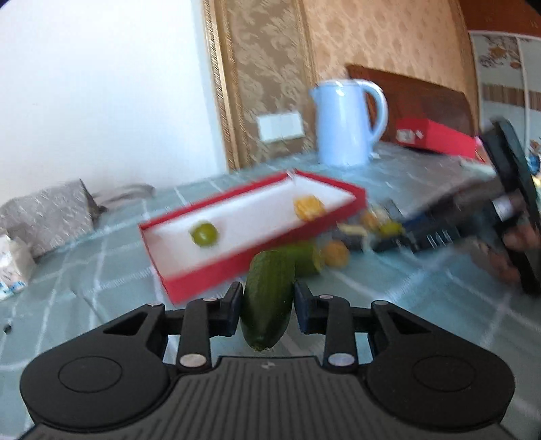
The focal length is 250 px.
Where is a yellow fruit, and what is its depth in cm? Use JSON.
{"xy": [335, 253], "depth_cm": 26.0}
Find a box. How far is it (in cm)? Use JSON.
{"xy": [254, 217], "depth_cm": 40.4}
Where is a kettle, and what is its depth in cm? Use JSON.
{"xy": [346, 136], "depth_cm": 61.0}
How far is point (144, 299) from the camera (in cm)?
25.5
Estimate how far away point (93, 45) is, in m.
0.51
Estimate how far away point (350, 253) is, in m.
0.29
